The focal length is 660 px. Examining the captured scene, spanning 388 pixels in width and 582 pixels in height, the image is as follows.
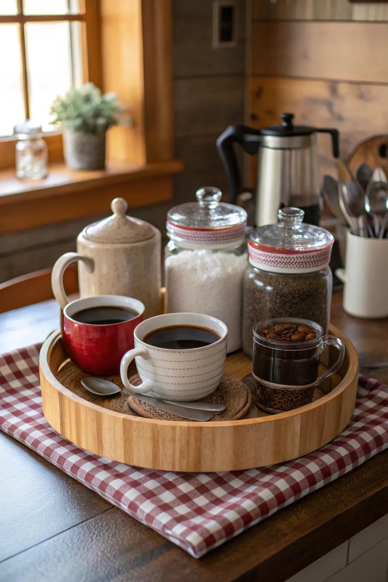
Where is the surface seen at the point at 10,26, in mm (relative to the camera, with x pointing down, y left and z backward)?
(-735, 510, -1837)

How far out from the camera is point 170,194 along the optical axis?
6.98ft

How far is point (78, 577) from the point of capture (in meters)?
0.59

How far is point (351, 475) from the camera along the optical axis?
2.41ft

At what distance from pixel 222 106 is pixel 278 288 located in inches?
55.1

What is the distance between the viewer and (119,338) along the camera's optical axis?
2.80 ft

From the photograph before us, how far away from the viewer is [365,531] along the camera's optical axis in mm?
737

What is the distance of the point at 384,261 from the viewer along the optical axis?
1.17m

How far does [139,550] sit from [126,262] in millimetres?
438

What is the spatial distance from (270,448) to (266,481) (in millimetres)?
38

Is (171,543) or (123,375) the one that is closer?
(171,543)

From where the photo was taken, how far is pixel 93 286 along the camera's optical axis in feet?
3.19

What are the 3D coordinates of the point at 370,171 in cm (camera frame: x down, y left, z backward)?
(-25, -37, -138)

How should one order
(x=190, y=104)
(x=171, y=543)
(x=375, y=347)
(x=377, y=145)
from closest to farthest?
1. (x=171, y=543)
2. (x=375, y=347)
3. (x=377, y=145)
4. (x=190, y=104)

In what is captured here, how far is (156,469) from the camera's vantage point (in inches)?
28.1

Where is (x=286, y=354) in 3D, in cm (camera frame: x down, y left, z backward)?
(7, -11, -77)

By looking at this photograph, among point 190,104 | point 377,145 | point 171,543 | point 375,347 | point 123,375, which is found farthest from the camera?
point 190,104

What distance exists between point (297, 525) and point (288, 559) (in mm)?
35

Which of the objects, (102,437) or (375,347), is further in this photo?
(375,347)

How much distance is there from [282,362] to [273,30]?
5.01 feet

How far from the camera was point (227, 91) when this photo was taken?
2.14 metres

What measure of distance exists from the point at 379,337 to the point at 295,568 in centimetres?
55

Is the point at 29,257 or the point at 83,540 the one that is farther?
the point at 29,257
